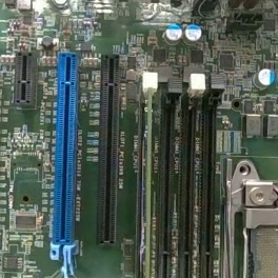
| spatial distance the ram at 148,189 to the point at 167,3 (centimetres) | 9 |
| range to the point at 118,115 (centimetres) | 20 |
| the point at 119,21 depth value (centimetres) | 21 |
